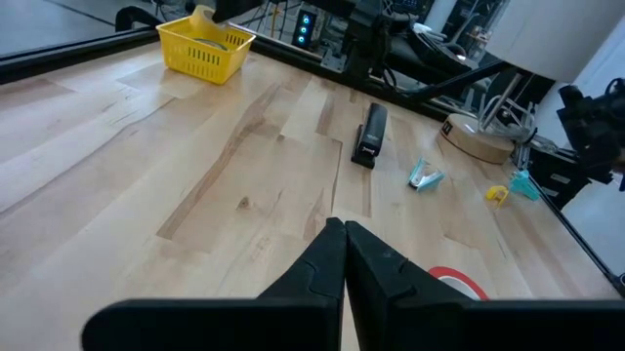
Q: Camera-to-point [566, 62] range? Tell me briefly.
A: 52.1cm.
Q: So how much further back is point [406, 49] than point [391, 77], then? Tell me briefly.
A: Point [406, 49] is 20.8cm farther back.
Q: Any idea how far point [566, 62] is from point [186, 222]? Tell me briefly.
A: About 63.0cm, straight-line.
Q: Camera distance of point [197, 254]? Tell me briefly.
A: The depth is 23.6cm.
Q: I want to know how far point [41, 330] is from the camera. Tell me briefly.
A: It's roughly 17.3cm from the lens.
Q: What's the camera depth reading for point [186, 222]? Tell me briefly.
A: Point [186, 222] sits about 25.4cm away.
